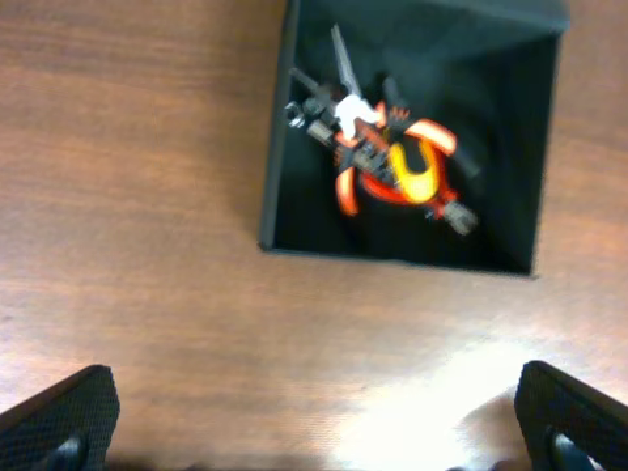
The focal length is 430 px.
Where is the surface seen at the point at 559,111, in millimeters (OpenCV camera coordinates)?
(230, -116, 392)

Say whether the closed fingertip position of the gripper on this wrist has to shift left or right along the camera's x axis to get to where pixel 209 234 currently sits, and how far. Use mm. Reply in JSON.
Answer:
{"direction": "left", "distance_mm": 85}

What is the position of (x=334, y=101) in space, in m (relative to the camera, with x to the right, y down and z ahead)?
(0.016, -0.107, 0.339)

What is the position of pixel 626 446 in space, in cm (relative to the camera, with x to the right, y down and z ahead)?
(4.7, 3.2, 6.2)

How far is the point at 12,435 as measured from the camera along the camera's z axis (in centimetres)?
6.5

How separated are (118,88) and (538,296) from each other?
16.07 inches

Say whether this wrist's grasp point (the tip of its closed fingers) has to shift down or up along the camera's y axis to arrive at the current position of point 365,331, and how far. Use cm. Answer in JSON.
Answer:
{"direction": "down", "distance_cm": 5.0}

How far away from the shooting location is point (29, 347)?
0.330 m

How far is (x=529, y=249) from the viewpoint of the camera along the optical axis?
1.020 ft

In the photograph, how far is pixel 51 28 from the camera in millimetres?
322

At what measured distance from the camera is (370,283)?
37.0 cm

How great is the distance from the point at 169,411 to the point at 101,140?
0.734 ft

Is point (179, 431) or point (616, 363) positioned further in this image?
point (616, 363)

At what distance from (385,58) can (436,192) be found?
123 mm

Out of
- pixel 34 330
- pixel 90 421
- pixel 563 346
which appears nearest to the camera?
pixel 90 421

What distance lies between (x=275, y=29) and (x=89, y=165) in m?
0.184

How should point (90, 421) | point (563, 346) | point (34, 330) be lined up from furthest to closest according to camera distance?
point (563, 346), point (34, 330), point (90, 421)

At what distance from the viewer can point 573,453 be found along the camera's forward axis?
8.0cm

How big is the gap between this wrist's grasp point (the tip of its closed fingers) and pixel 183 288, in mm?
272

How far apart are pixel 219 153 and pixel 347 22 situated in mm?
141

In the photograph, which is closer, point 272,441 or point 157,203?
point 157,203

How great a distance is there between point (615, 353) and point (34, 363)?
524 mm

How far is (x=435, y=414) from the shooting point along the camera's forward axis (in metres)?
0.385

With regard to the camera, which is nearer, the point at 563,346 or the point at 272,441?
the point at 272,441

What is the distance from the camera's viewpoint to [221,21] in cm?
34.1

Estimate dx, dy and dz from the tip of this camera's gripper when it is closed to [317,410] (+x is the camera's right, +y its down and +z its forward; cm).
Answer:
(0.2, 11.8, 27.2)

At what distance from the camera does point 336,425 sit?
14.61 inches
